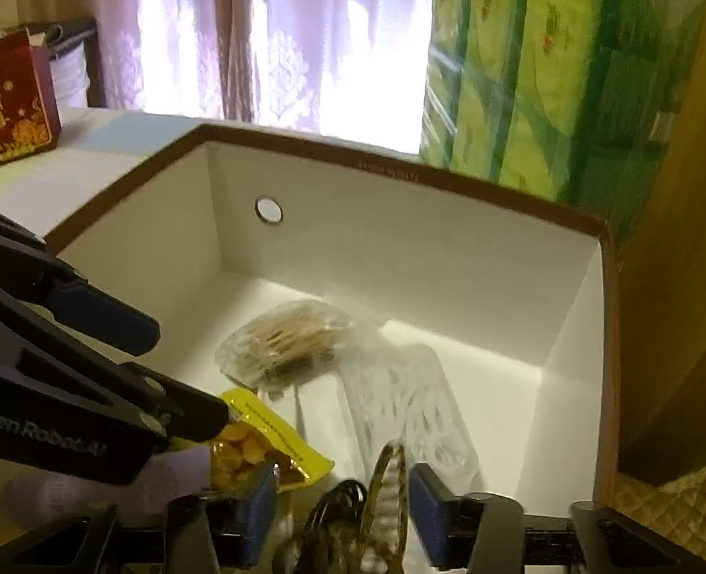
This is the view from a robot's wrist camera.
the red gift box located at (7, 98) distance from viewpoint (centimeters):
46
the spot at pixel (543, 224) to the red gift box located at (7, 98) dist (centimeters):
58
the spot at pixel (348, 213) depth from viewpoint (centimeters):
29
